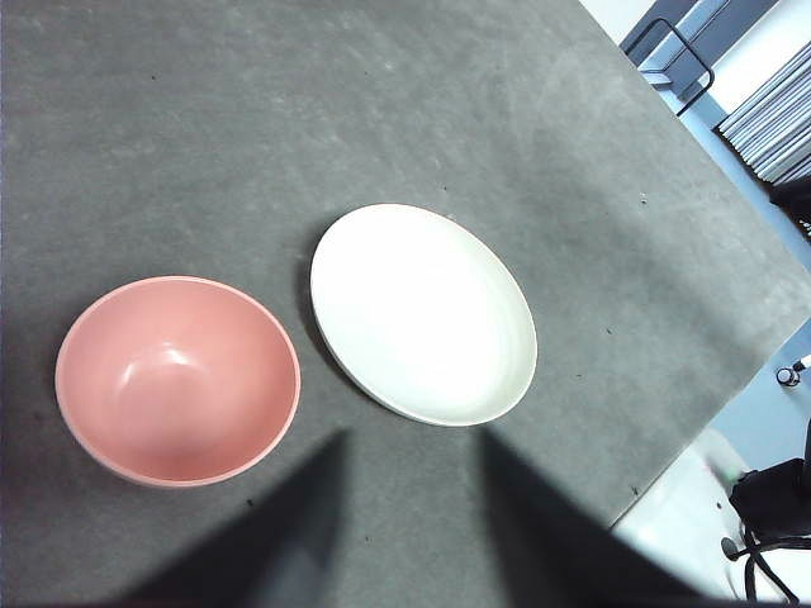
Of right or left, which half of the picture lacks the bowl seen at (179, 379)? right
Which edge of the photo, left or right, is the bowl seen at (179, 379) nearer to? left
